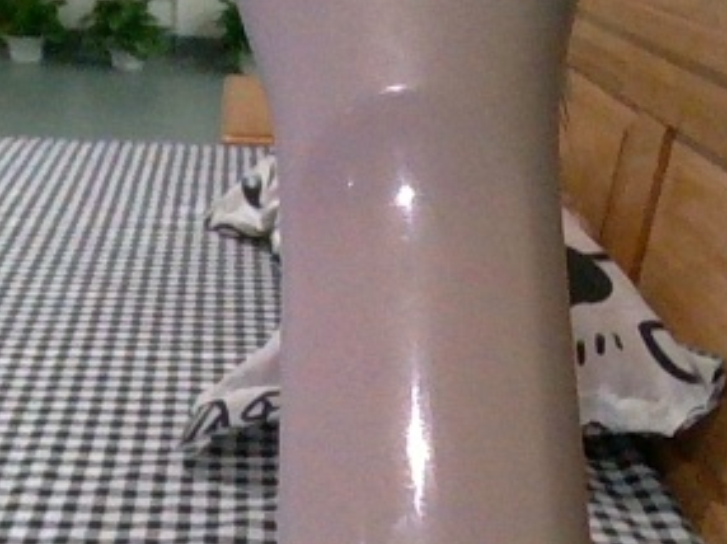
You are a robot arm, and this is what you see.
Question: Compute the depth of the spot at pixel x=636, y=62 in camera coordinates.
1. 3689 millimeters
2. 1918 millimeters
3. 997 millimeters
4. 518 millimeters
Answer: 3

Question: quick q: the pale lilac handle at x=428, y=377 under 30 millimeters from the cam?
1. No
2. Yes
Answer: 1

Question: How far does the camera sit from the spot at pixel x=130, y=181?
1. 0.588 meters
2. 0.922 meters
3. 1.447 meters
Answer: 3

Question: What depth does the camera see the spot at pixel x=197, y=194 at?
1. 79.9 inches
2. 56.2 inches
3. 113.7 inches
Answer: 2

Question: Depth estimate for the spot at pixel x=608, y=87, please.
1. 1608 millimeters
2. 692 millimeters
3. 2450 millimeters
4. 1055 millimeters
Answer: 4

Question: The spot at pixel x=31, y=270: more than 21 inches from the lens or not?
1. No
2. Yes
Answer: 2

